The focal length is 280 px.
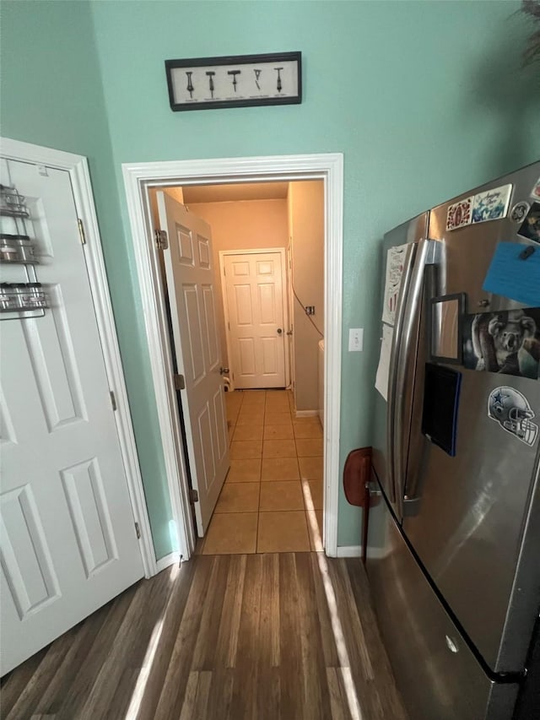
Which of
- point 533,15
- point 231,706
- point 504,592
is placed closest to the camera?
point 504,592

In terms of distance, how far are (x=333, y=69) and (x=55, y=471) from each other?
78.4 inches

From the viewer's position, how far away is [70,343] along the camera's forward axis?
117 cm

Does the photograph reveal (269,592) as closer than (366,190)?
No

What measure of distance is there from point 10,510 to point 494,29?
8.57 ft

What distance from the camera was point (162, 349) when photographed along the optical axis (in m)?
1.37

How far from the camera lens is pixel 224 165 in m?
1.18

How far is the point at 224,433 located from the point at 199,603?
109cm

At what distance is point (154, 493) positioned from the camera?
1.51m

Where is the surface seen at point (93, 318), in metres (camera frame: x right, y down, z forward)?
(-0.77, -0.18, 1.22)

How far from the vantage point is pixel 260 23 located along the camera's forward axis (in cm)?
107

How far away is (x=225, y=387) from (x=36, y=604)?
3.34 m

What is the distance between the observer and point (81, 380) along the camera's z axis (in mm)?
1207

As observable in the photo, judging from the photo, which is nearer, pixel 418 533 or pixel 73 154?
pixel 418 533

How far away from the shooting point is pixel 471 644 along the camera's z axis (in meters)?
0.67

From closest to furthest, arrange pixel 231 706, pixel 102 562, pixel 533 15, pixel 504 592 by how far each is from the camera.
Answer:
pixel 504 592 < pixel 533 15 < pixel 231 706 < pixel 102 562

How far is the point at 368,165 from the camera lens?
3.85ft

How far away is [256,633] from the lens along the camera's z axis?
1.27 meters

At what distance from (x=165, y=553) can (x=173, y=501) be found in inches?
12.9

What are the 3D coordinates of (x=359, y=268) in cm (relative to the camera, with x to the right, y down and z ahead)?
(41, -42, 127)

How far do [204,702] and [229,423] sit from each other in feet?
7.80

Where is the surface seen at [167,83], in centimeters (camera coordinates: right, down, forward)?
(-41, -110, 111)

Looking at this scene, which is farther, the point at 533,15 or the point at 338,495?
the point at 338,495
